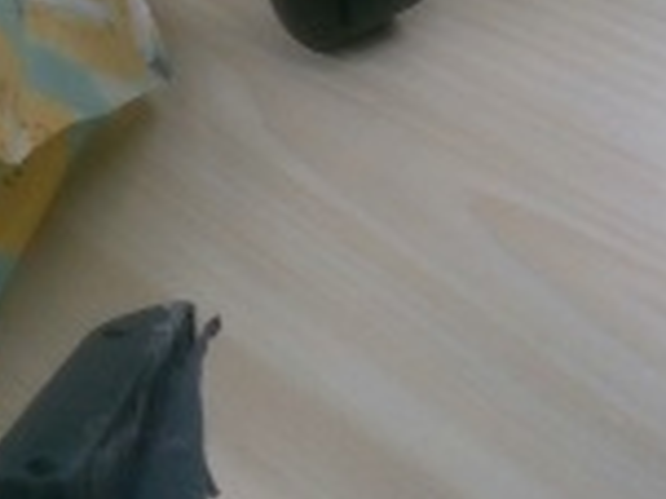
Camera-to-spot at pixel (x=112, y=68) range (metres)?

0.221 m, roughly.

Could you estimate how far the spot at pixel (x=37, y=465) is from the camera (metres)?

Its depth is about 0.067 m.

From this vantage point, how far off is the spot at pixel (x=68, y=209) (metres)?

Roughly 0.225 m.

distance the spot at pixel (x=112, y=68) and the spot at pixel (x=68, y=209)
Report lengths in metres.

0.034 m or so.

Based on this photo, what's the distance between the spot at pixel (x=610, y=417) and the spot at pixel (x=566, y=99) (metres)?

0.098 m or so.

